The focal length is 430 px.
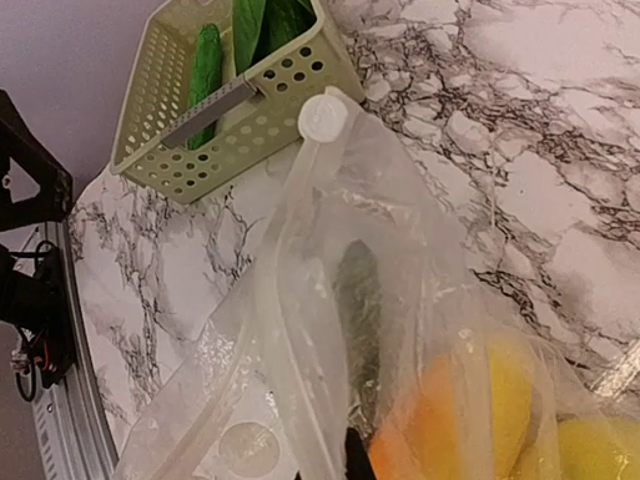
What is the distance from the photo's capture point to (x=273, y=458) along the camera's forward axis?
0.775 ft

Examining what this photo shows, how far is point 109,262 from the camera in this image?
0.42 metres

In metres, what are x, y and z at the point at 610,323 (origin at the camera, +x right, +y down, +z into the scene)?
(0.143, 0.042, 0.176)

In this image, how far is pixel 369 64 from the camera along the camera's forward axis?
0.34 m

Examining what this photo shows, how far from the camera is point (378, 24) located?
0.36 meters

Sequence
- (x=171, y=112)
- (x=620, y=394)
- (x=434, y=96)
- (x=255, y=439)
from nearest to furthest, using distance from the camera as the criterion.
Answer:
(x=620, y=394)
(x=255, y=439)
(x=434, y=96)
(x=171, y=112)

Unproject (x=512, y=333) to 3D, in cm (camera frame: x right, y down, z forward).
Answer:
(9.7, 4.8, 20.0)

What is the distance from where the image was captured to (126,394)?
0.33 m

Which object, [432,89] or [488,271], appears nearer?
[488,271]

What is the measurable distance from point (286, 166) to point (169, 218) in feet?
0.45

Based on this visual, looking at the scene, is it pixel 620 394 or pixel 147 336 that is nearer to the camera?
pixel 620 394

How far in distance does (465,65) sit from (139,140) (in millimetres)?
286

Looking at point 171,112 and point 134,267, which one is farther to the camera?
point 171,112

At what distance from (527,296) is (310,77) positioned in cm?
20.0

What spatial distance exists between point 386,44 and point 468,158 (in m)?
0.15

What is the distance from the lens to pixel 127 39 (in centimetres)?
52.1

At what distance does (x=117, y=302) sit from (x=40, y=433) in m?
0.20

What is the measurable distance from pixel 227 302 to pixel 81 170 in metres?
0.45

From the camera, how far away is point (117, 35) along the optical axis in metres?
0.51

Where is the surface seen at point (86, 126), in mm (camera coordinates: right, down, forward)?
(-348, -168, 561)

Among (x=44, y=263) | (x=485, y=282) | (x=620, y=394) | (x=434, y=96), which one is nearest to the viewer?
(x=620, y=394)

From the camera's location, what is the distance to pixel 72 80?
0.51 m

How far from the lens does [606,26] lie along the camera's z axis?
0.767 feet
